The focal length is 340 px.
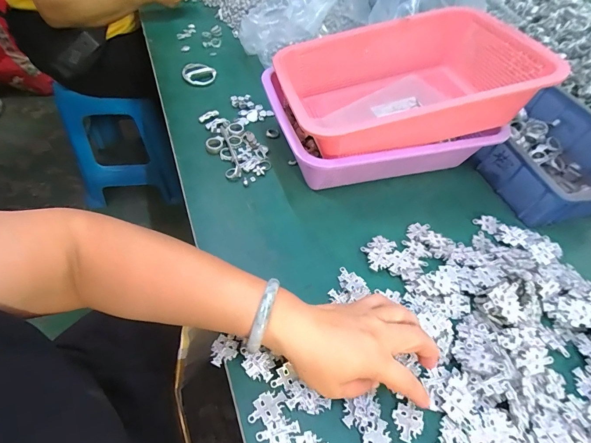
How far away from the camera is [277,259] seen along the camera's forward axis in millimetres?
406

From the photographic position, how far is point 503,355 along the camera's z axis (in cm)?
35.2

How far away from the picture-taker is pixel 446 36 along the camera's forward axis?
534 millimetres

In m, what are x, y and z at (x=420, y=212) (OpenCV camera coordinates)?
(0.169, -0.013, 0.484)

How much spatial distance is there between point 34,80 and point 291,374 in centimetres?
183.8

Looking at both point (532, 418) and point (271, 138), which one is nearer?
point (532, 418)

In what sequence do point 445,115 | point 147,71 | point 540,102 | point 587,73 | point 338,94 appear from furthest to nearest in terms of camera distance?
point 147,71
point 587,73
point 540,102
point 338,94
point 445,115

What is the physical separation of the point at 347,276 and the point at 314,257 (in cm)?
4.6

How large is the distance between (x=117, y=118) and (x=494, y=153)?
1465mm

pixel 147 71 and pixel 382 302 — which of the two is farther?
pixel 147 71

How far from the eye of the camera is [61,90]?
88.3 cm

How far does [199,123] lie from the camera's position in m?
0.530

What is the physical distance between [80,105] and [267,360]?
989 millimetres

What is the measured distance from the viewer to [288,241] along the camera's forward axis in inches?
16.62

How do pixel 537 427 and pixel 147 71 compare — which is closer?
pixel 537 427

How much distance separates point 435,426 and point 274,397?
14.7 cm

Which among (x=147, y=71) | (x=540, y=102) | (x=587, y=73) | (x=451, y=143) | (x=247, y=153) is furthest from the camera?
(x=147, y=71)

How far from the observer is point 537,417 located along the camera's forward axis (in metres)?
0.332

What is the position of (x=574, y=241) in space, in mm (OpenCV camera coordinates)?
(371, 26, 494)

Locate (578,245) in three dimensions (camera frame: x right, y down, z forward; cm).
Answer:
(37.6, 3.2, 49.3)

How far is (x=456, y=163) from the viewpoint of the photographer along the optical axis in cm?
52.0

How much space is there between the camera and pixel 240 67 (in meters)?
0.664

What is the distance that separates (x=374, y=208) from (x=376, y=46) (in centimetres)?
24.8
